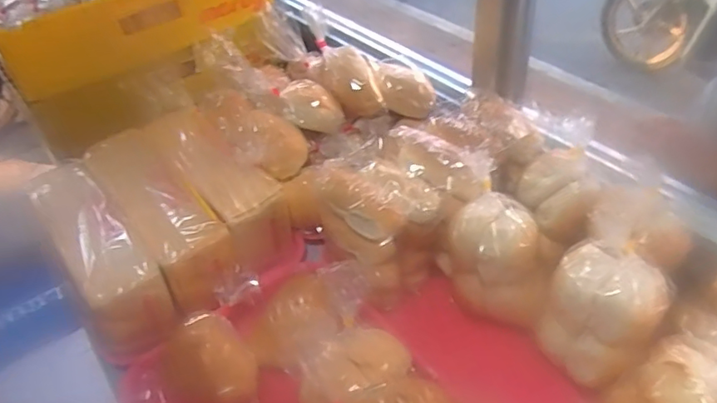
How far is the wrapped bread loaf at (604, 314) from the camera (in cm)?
58.7
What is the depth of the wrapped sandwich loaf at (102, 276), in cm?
75.3
